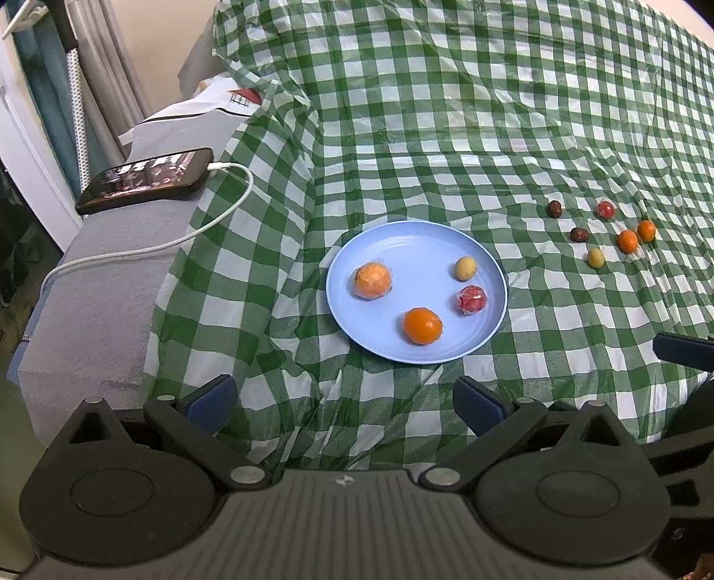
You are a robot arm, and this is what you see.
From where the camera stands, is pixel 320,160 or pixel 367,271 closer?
pixel 367,271
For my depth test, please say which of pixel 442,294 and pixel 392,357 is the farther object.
pixel 442,294
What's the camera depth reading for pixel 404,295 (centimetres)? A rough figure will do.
37
